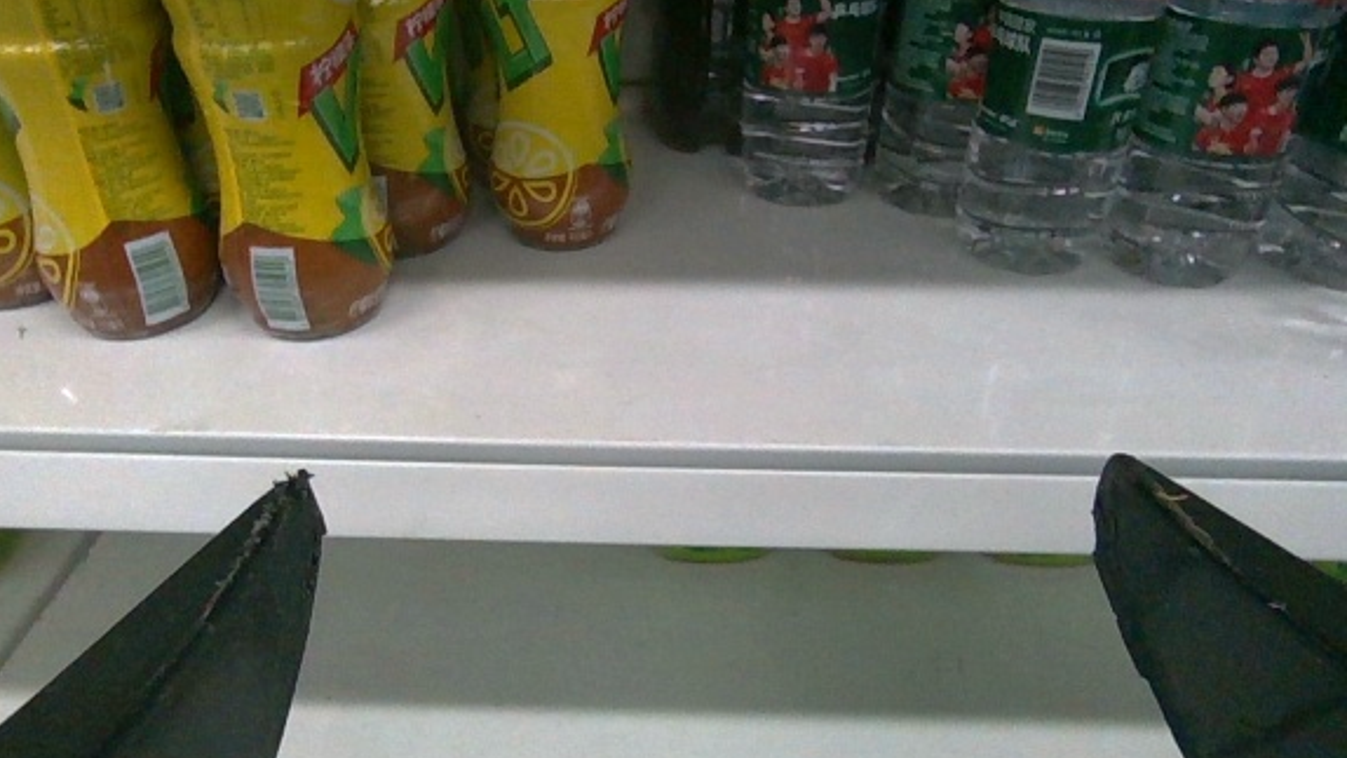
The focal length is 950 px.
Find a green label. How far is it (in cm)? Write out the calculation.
Position in the image: (1068, 78)
Edge pixels: (991, 65), (1141, 93)
Size in the image = √((1141 - 991)² + (93 - 65)²) = 153 px
Real size ≈ 6.0 cm
Depth = focal length · real size / size in the image = 950 · 6.0 / 153 = 37.3 cm
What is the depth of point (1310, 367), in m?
0.363
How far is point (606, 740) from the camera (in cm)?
50.3
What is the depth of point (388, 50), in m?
0.384
